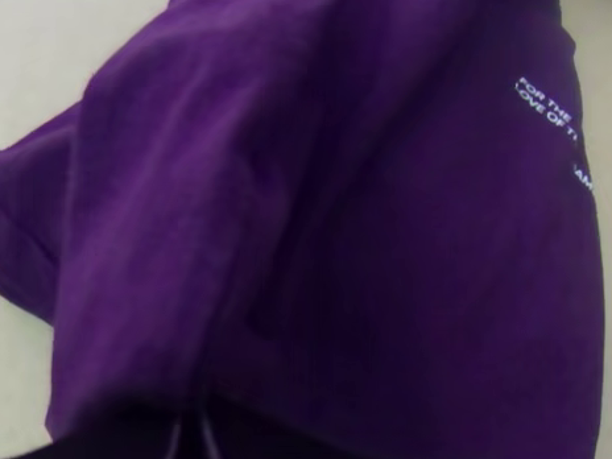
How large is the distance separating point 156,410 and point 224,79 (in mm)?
92

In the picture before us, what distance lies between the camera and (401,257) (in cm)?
17.2

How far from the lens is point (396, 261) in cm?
17.2

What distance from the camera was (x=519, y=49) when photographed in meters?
0.219

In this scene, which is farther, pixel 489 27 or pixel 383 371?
pixel 489 27

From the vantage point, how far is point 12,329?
17.4cm

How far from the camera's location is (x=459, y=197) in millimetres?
182

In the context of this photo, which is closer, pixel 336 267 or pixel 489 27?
pixel 336 267

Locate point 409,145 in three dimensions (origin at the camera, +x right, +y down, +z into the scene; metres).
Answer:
(0.044, -0.035, 0.186)

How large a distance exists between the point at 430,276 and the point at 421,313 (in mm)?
14

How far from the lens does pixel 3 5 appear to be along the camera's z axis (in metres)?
0.245

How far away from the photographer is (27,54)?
229mm

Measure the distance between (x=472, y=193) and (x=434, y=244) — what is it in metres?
0.031

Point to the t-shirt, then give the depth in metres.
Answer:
[404, 222], 0.176 metres

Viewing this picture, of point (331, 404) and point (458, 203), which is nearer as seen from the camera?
point (331, 404)

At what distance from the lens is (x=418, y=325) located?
166 millimetres

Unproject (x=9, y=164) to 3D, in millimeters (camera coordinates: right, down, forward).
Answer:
(-109, -28, 144)

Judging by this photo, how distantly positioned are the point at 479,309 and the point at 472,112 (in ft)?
0.292
